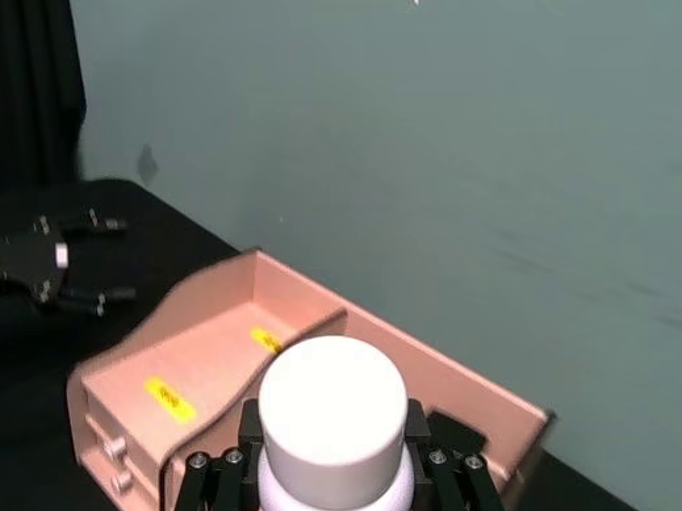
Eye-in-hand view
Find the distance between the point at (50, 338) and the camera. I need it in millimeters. 520 millimeters
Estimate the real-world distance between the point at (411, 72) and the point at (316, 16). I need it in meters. 0.138 meters
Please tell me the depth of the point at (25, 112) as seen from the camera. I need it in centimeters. 92.2 centimeters
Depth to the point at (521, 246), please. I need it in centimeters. 47.5 centimeters
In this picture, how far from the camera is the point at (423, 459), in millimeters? 144 millimeters
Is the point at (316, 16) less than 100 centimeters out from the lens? yes
